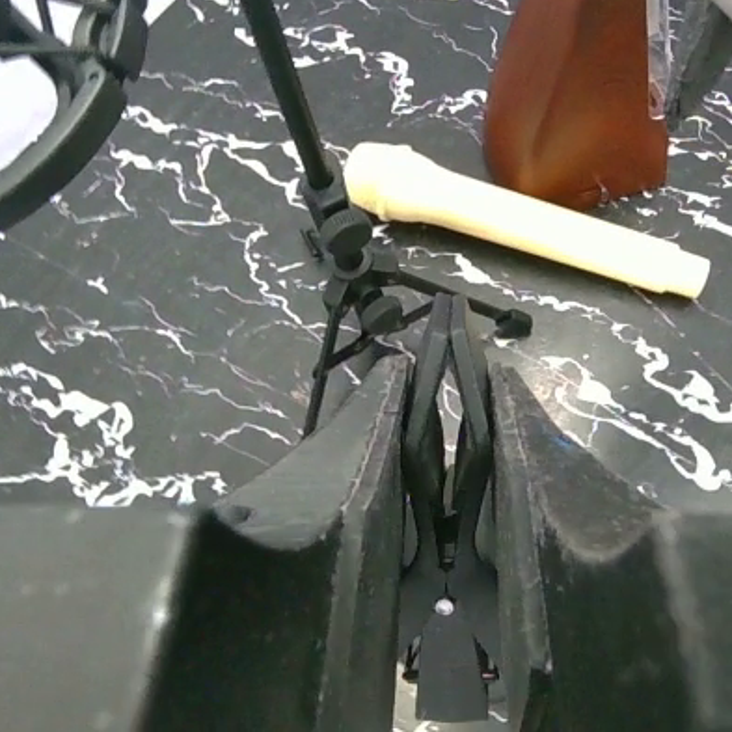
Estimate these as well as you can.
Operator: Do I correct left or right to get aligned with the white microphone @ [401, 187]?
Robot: left
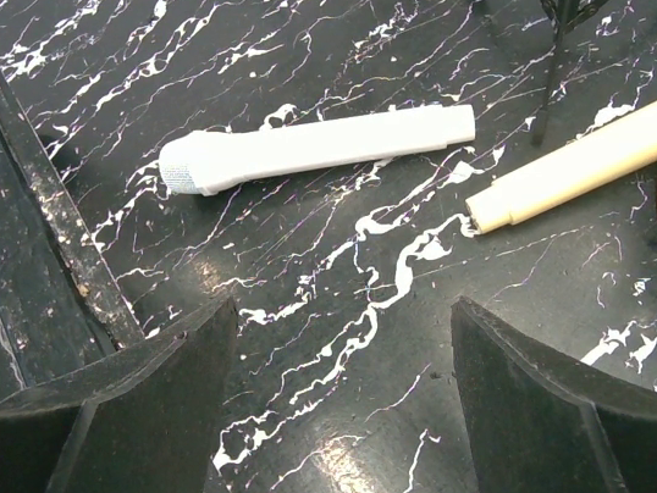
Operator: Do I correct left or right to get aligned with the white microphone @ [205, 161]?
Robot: left
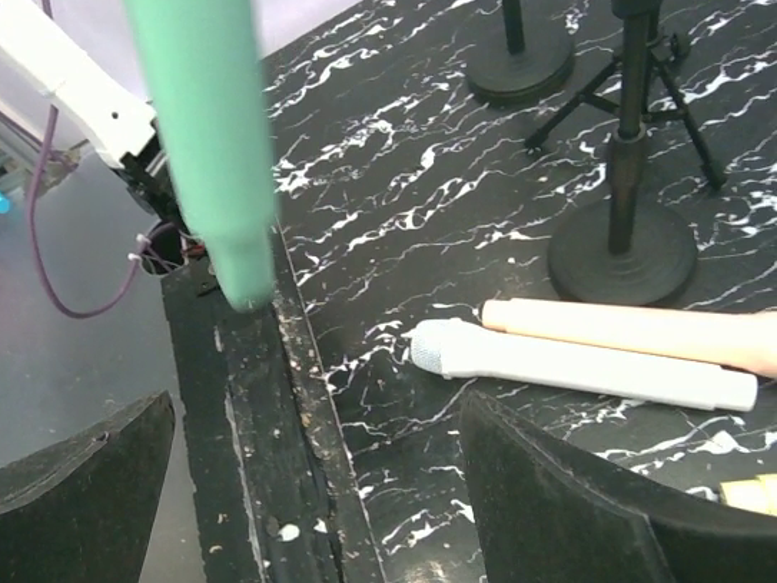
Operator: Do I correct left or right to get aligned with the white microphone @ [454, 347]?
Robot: right
